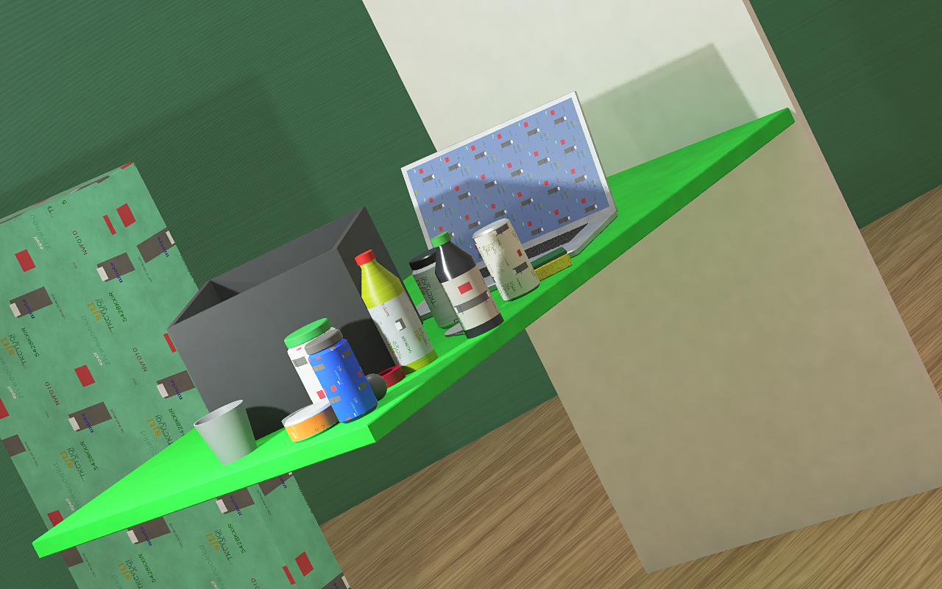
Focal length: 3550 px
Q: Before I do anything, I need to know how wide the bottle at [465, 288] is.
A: 0.06 meters
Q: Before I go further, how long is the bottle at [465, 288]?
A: 0.17 meters
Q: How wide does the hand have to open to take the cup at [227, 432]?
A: 0.07 meters
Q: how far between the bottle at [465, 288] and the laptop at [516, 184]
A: 0.64 meters
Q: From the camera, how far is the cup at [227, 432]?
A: 5.48 meters
